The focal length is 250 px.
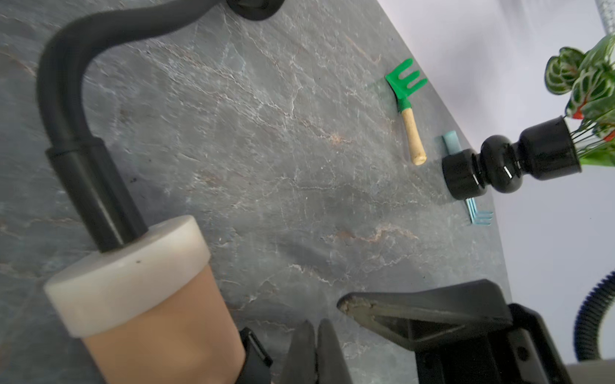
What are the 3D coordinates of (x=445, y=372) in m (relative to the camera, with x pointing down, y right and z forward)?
(0.087, 0.071, 0.127)

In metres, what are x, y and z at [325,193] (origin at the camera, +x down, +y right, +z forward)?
(0.001, 0.018, 0.242)

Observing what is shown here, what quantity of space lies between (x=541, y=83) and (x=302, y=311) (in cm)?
77.0

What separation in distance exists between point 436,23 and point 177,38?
0.54 metres

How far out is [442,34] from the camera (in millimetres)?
532

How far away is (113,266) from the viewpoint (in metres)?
0.07

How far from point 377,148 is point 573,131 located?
12.24 inches

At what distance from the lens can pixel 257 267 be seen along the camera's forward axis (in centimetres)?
17.4

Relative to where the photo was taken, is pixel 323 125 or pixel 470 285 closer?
pixel 470 285

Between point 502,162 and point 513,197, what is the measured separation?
1.479 ft

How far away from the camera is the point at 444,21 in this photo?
0.51 meters

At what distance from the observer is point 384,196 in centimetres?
31.6

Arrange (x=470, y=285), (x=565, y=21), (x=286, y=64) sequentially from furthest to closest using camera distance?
(x=565, y=21) → (x=286, y=64) → (x=470, y=285)

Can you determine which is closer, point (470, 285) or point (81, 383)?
point (81, 383)

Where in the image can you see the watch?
(255, 359)

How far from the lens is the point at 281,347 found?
0.254ft

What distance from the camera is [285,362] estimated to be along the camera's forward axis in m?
0.07

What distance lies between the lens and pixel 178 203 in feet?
0.49
